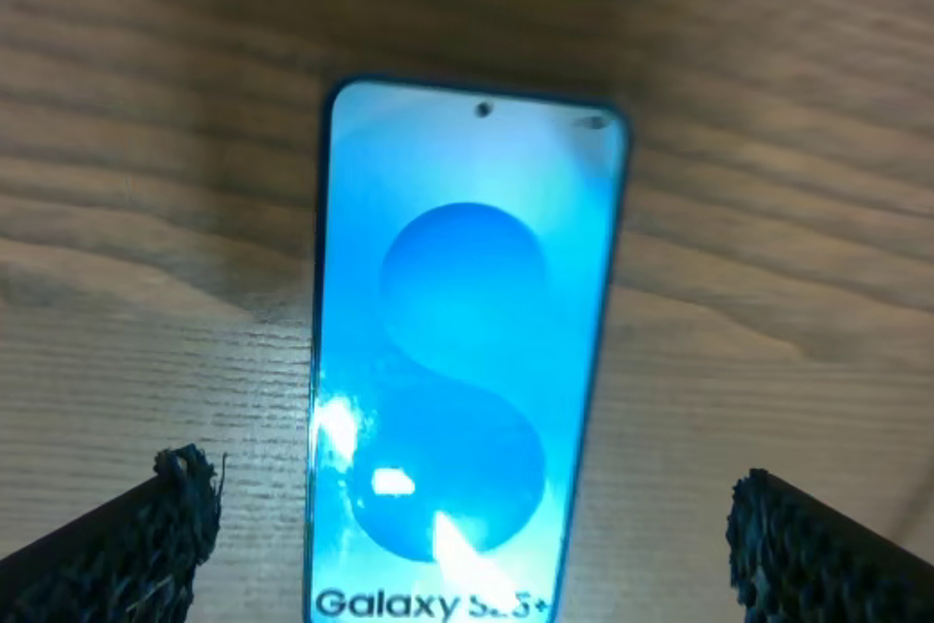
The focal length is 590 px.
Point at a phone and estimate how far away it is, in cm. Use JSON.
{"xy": [475, 175], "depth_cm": 14.3}
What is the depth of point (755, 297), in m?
0.171
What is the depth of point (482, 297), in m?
0.150
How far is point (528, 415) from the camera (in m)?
0.160
